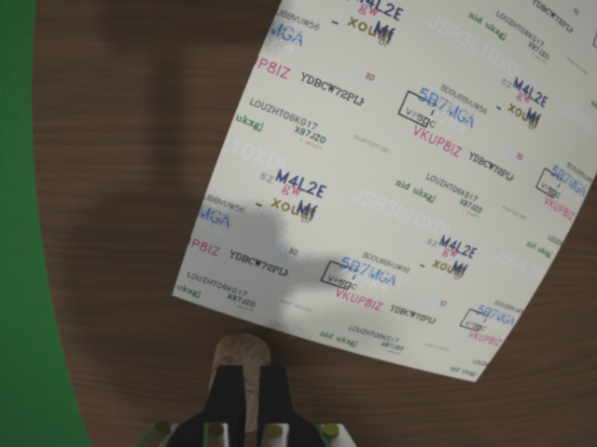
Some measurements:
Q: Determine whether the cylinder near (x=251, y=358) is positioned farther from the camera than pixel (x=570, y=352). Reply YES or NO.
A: NO
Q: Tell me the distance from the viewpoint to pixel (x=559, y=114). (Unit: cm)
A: 19.5
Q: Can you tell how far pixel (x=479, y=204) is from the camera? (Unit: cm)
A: 21.0
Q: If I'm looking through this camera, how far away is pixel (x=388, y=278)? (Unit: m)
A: 0.221
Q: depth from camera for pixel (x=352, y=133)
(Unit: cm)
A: 19.3
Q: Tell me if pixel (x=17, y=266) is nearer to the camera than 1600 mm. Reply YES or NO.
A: YES
